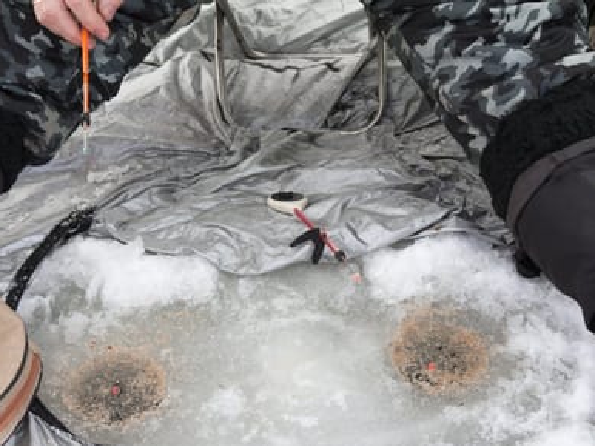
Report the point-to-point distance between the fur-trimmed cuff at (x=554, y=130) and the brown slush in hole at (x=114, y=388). around 0.59 m
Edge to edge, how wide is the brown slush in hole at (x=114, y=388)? around 0.12 m
